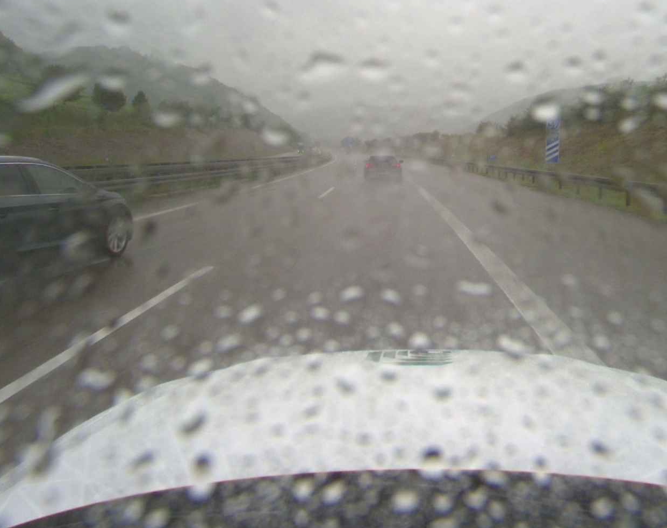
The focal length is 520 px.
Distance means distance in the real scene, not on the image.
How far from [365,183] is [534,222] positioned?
846cm

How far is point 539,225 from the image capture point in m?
24.1

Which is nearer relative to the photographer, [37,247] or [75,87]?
[37,247]

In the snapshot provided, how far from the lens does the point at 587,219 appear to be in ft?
76.0

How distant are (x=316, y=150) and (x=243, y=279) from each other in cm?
7203

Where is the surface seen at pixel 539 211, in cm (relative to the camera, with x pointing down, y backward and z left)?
(-242, -2402, -995)

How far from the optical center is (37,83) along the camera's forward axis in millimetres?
64910

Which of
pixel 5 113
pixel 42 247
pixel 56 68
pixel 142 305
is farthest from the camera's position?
pixel 56 68

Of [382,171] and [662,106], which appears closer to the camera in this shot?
[382,171]

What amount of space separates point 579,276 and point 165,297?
71.4 ft

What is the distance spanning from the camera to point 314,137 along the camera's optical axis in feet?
251

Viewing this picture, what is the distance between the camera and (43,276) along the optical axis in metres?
7.29

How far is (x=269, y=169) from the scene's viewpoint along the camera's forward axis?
40.4 meters

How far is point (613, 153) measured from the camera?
83.5 ft

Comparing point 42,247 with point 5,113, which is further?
point 5,113

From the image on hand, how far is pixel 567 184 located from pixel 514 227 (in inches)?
128

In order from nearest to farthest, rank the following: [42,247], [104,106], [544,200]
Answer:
1. [42,247]
2. [544,200]
3. [104,106]

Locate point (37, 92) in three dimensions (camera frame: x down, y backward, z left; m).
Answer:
(-20.65, -65.10, 35.16)

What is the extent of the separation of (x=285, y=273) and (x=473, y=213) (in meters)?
30.3

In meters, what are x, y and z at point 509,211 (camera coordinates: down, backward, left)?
(-2.47, -24.46, -8.60)

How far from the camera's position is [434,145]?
7489 centimetres

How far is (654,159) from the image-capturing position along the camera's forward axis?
2086 cm

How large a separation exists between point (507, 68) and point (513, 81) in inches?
25.7
